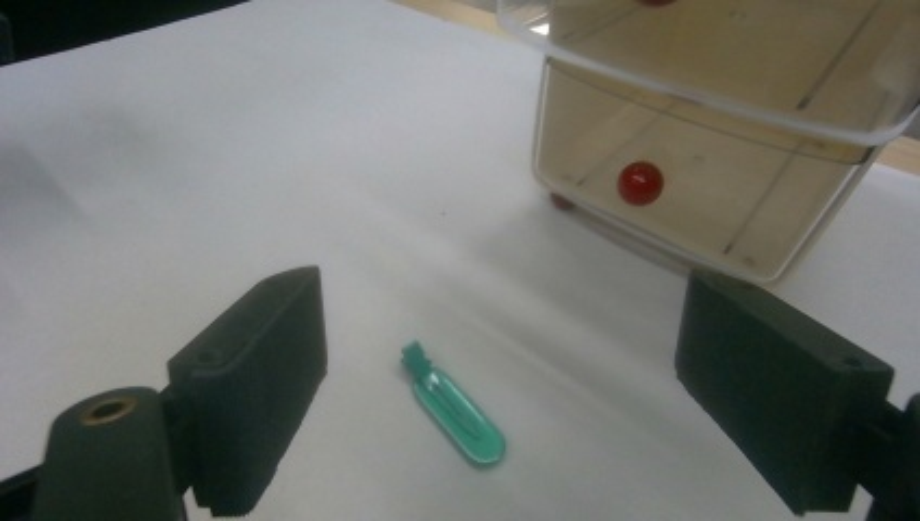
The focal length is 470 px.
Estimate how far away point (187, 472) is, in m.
0.064
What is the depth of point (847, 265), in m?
0.233
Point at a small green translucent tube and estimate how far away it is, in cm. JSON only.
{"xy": [456, 413], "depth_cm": 17.7}
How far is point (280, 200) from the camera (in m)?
0.271
